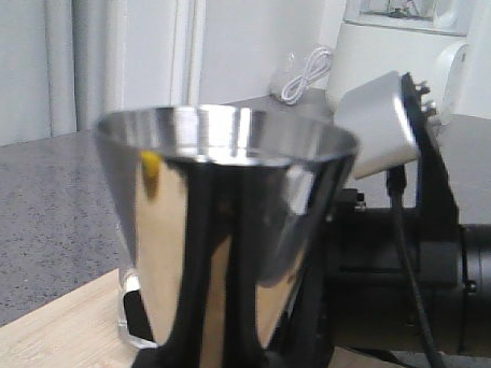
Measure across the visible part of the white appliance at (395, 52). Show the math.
Actual span ≈ 20.9 cm
Edges: (336, 45), (464, 62)
Span in the image = √((464 - 336)² + (62 - 45)²) = 129 px
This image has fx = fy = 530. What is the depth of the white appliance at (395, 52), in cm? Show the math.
Depth = focal length · actual span / span in the image = 530 · 20.9 / 129 = 85.9 cm
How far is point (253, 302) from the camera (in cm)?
8.7
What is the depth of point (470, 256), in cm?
21.4
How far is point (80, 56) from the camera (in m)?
0.710
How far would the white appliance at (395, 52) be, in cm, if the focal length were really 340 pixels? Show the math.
Depth = focal length · actual span / span in the image = 340 · 20.9 / 129 = 55.1 cm
